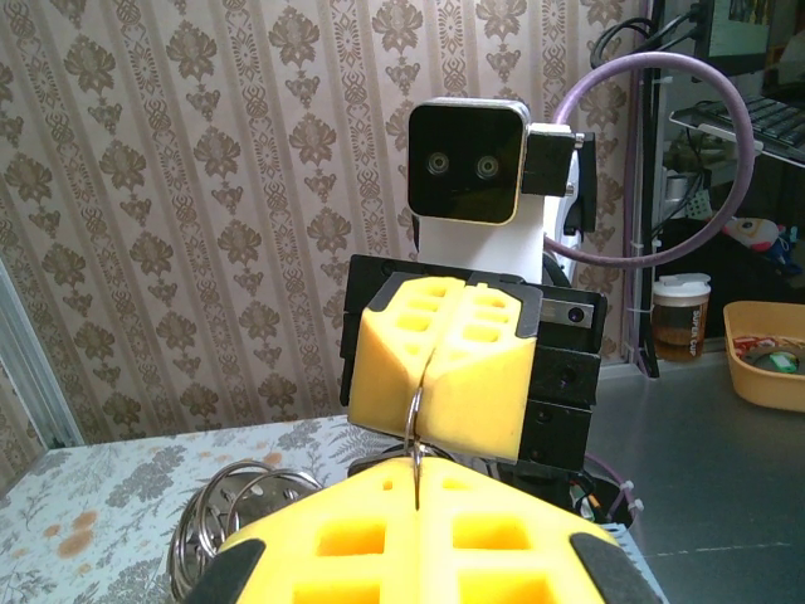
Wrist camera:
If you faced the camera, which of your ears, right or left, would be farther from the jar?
right
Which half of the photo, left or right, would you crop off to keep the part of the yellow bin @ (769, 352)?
left
